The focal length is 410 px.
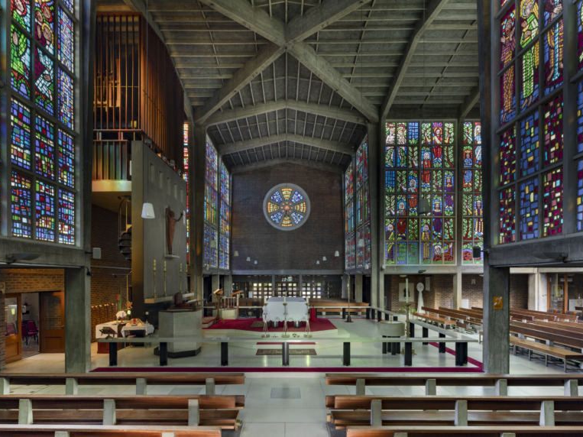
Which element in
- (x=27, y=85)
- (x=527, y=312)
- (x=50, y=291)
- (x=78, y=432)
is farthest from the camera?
(x=527, y=312)

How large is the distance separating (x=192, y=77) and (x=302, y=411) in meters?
13.5

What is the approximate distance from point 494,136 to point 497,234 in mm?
1807

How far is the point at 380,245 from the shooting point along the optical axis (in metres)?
17.6

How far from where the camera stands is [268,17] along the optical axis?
12.4 metres

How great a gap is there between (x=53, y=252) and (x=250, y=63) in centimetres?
1035

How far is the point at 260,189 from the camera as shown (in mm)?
26822

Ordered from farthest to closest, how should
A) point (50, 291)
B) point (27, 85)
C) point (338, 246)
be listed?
point (338, 246) → point (50, 291) → point (27, 85)

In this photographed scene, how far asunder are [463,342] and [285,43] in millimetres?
9941

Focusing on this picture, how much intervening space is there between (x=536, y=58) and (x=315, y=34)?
8.63 m

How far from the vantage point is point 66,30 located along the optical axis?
24.7 ft

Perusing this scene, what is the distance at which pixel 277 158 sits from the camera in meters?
26.8

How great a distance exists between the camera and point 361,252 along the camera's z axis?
2090cm

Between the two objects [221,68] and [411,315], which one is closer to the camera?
[221,68]

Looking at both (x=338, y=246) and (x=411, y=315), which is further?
(x=338, y=246)

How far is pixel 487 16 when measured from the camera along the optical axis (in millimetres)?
7961

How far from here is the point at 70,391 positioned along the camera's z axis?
4.85m

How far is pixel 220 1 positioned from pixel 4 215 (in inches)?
319

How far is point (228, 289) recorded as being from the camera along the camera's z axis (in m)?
25.9

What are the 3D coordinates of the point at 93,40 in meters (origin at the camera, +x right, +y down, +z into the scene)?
(-3.94, -3.55, 8.16)

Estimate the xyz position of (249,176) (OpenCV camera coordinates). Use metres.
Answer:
(-2.76, -2.73, 26.95)

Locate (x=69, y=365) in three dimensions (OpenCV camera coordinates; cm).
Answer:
(-410, 272, 756)

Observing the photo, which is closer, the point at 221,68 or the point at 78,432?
the point at 78,432
